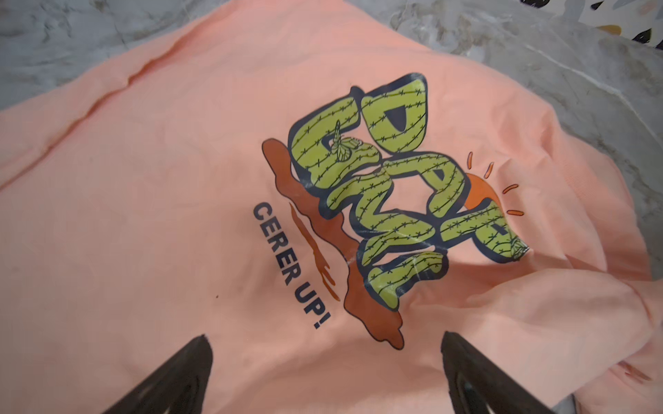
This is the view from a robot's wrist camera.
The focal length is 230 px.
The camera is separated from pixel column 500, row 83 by 10.9 inches.
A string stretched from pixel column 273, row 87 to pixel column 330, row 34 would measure 3.7 inches.
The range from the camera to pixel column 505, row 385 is 2.5 inches.
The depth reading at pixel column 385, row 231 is 7.5 inches.
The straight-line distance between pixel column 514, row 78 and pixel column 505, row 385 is 13.7 inches.
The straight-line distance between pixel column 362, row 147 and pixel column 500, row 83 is 7.9 inches.
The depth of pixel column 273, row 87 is 8.8 inches.
